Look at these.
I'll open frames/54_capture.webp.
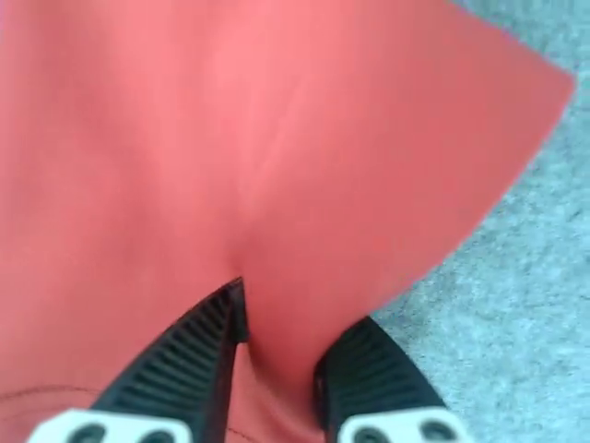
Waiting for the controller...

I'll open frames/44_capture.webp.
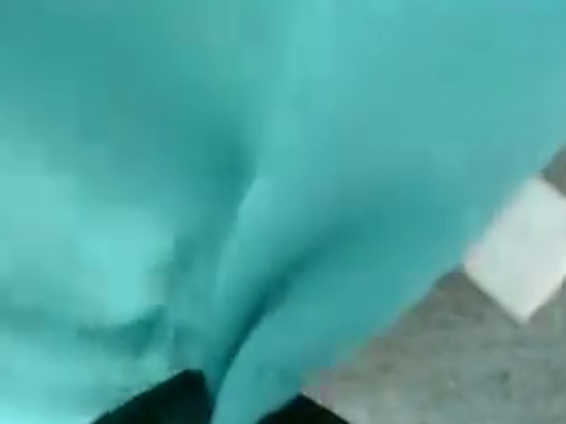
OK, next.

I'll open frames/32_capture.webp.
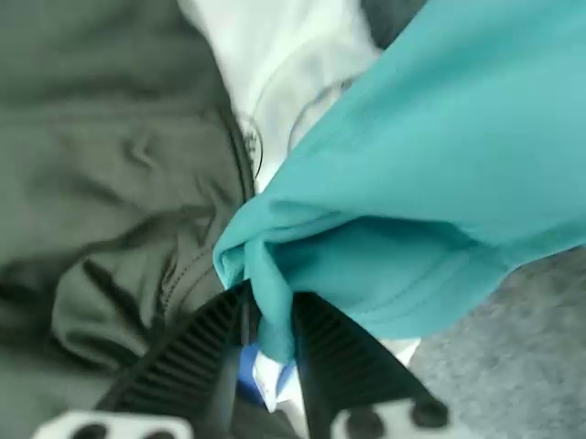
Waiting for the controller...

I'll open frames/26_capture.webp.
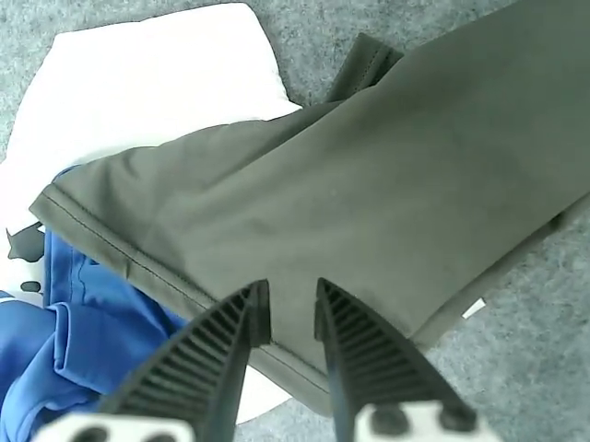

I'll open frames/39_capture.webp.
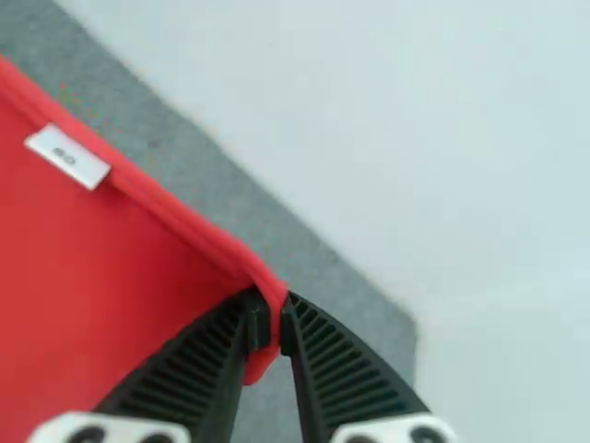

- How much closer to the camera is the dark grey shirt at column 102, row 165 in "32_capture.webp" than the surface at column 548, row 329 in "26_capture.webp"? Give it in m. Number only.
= 0.071
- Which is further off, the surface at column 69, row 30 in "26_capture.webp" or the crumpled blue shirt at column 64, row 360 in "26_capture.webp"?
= surface at column 69, row 30 in "26_capture.webp"
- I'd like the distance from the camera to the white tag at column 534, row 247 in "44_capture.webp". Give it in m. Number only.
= 0.127
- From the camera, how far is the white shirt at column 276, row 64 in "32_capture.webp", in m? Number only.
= 0.149
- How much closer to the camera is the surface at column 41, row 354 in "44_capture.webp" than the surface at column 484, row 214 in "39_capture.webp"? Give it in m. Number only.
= 0.302
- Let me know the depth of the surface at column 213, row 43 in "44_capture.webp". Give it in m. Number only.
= 0.101
